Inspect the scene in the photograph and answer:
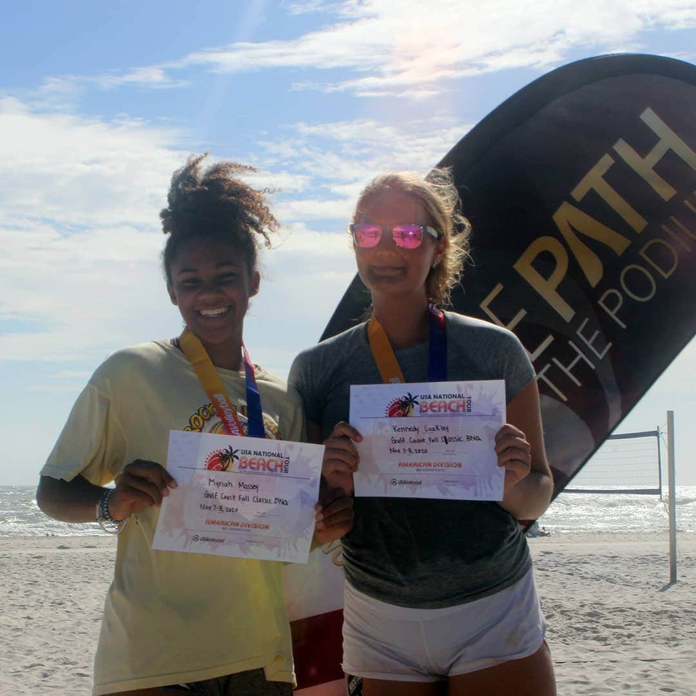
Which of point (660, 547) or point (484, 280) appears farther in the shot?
point (660, 547)

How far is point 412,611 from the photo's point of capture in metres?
1.95

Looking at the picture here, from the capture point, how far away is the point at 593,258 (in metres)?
4.06

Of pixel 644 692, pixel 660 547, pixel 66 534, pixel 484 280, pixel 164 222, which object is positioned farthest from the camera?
pixel 66 534

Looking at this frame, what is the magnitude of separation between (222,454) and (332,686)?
1.40m

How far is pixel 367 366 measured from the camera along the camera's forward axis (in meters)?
2.12

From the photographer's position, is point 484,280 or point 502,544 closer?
point 502,544

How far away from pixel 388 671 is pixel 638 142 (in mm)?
3190

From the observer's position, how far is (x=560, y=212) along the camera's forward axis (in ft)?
13.3

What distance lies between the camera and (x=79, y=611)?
8.48m

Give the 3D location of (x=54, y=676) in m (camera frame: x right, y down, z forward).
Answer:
(-2.19, 2.45, 6.07)

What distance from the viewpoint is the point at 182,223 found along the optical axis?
213cm

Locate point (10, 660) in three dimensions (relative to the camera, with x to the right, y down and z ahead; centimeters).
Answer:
(-273, 252, 659)

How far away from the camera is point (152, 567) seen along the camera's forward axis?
1856 mm

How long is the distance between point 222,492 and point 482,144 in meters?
2.78

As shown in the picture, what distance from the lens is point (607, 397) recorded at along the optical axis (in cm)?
414

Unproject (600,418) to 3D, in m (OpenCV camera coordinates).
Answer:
(1.28, 0.36, 4.13)

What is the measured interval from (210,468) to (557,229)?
2.73 m

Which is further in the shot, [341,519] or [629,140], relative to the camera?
[629,140]

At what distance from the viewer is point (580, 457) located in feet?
13.5

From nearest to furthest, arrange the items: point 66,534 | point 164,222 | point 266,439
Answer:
point 266,439, point 164,222, point 66,534

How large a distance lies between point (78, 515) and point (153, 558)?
0.63ft

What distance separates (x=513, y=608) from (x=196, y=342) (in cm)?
100
